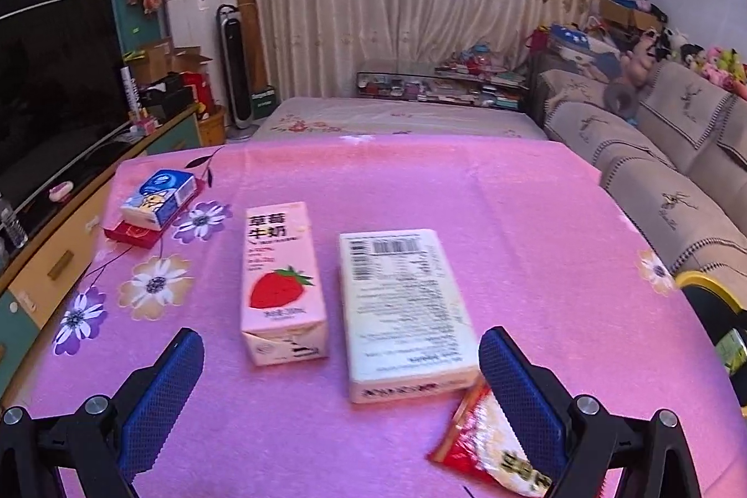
1. To slide the red snack wrapper toward the centre of the photo, which side of it should I push, right or left?
A. left
B. right
B.
2. Which edge of the photo, right or left, is the red box seen at x=139, y=234 nearer to?
A. left
B. right
A.
3. If y coordinates were measured upward from the bottom edge of the photo, which of the red snack wrapper or the barcode would have the smaller y?
A. the barcode
B. the red snack wrapper
B.
